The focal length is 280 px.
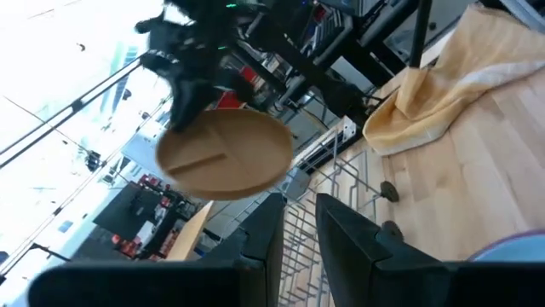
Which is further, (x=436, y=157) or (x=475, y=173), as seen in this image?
(x=436, y=157)

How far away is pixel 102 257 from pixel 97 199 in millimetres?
1166

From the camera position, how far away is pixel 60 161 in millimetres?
3850

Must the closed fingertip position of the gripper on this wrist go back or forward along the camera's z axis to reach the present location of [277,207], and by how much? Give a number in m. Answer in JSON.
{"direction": "back", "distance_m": 0.019}

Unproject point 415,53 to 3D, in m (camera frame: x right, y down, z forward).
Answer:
(0.308, -0.225, 0.601)

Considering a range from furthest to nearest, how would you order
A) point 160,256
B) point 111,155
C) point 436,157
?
1. point 111,155
2. point 160,256
3. point 436,157

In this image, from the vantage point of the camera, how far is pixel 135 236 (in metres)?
2.892

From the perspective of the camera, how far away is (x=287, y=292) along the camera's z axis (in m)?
0.632

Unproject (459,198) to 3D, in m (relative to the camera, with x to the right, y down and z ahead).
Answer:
(0.284, 0.065, 0.421)

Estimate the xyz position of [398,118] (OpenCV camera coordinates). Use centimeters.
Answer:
(28.6, -8.7, 63.3)

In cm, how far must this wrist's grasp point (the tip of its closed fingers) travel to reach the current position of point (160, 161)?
29.2

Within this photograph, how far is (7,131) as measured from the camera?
8.076ft

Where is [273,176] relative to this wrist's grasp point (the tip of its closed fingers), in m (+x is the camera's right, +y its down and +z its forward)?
(-0.012, 0.006, 0.231)

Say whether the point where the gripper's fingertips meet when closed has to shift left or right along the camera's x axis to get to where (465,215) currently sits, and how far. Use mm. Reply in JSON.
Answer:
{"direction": "right", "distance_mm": 267}

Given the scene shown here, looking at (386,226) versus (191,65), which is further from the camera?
(386,226)

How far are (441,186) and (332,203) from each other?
1.485ft

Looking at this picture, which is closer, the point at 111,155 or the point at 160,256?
the point at 160,256

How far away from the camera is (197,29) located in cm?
37.8

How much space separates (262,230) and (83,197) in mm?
4738

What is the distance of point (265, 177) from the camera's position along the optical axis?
340mm

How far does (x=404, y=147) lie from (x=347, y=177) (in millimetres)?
171

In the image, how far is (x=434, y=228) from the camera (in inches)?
16.82

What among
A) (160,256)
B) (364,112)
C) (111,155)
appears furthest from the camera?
(111,155)

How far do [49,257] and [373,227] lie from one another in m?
4.052

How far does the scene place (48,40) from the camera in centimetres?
319.9

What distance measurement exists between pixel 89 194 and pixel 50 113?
1607 mm

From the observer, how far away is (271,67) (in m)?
1.326
